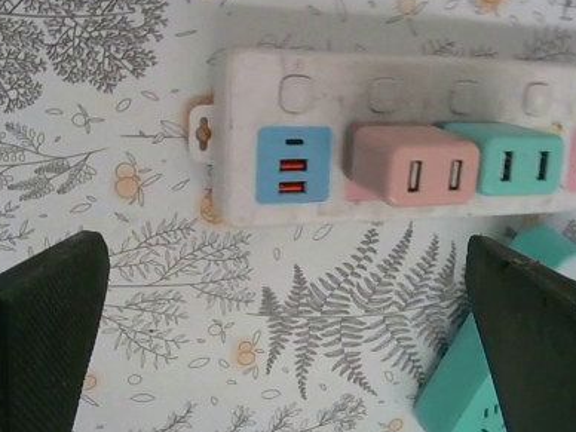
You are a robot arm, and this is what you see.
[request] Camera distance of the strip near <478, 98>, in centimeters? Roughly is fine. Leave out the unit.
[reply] 28
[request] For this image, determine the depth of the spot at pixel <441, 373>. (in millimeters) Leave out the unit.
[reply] 335
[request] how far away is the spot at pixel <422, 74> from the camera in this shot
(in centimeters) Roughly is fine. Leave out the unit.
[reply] 26
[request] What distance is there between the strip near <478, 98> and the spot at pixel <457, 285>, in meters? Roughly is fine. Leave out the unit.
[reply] 0.12
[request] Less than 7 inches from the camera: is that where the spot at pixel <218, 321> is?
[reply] No.
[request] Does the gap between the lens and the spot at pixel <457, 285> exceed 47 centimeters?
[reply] No.
